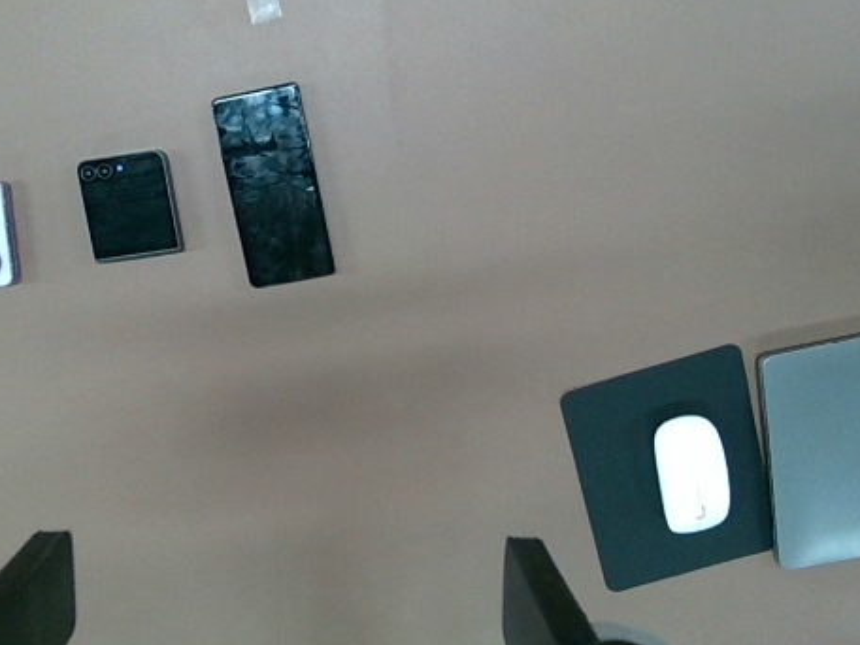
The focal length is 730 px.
- Taking error as where the robot ended minus where it should be, in image x increasing rightward: if it should be at the phone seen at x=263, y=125 but ended at the mouse, is the error positive or negative?
= positive
- If you edit the photo so the phone and the mouse trade places, would the phone then be on the left or right of the mouse?
= right
